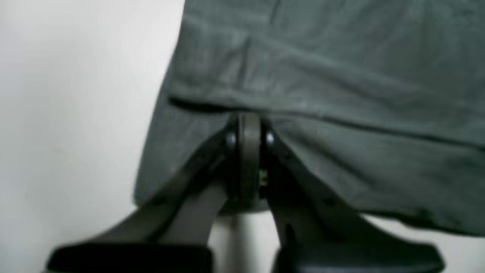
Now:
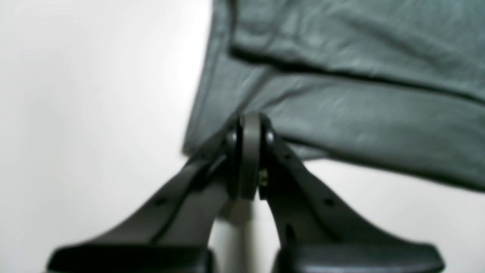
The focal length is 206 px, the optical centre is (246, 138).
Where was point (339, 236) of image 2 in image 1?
on the gripper
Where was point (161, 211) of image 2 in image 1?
on the gripper
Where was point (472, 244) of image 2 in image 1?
out of view
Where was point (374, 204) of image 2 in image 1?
hidden
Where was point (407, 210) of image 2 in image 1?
hidden
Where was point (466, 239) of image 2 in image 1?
out of view
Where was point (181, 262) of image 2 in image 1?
on the gripper
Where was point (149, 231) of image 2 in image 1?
on the gripper
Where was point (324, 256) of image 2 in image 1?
on the gripper
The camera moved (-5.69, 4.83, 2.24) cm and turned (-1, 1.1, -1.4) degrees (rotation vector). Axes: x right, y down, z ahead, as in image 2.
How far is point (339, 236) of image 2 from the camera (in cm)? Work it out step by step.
Match in image 1: it moves with the camera, so can't triangulate
Depth ≈ 5.1 cm
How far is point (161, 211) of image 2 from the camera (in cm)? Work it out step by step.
Match in image 1: it moves with the camera, so can't triangulate
Depth ≈ 5.9 cm
